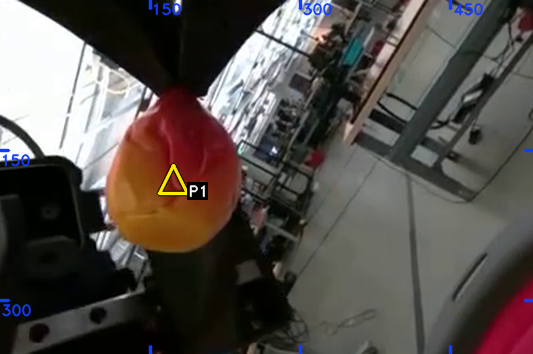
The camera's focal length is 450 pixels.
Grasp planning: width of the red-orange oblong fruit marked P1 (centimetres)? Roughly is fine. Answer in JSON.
{"value_cm": 3}
